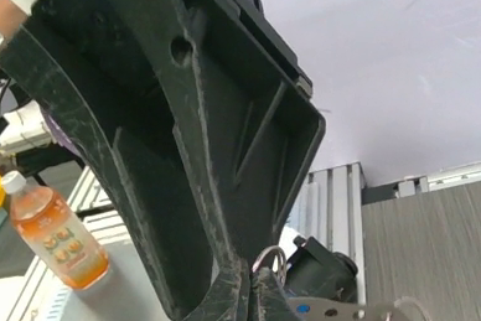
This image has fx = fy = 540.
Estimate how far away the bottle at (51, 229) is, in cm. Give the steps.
True size: about 20.3 cm
Edge pixels: (7, 174), (94, 282)
Size in pixels = sqrt((94 - 7)^2 + (282 - 174)^2) = 139 px
Distance from the camera = focal length * true size / size in pixels = 540 * 20.3 / 139 = 78.9 cm
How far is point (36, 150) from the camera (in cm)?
135.8
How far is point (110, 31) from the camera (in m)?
0.187
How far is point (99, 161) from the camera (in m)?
0.189
